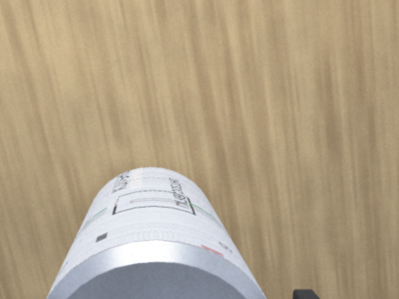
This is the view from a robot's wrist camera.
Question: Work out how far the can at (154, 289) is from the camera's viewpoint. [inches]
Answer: 3.8

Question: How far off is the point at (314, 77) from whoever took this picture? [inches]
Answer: 8.2

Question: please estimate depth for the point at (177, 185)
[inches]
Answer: 6.5

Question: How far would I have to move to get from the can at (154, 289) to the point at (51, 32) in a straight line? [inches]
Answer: 5.8

